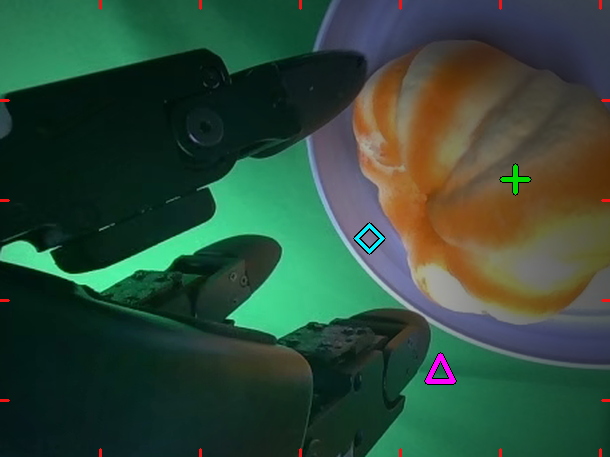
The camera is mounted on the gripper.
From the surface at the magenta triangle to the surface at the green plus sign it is 6.2 inches.
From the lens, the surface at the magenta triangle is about 10.7 inches away.
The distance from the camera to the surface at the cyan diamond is 8.9 inches.
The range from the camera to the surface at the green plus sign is 5.6 inches.
